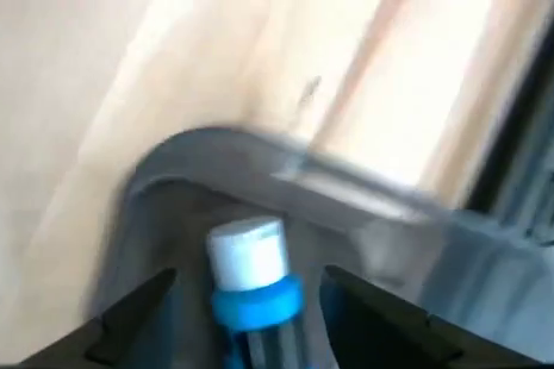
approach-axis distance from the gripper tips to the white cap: 29 mm
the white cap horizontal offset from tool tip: left by 2 mm
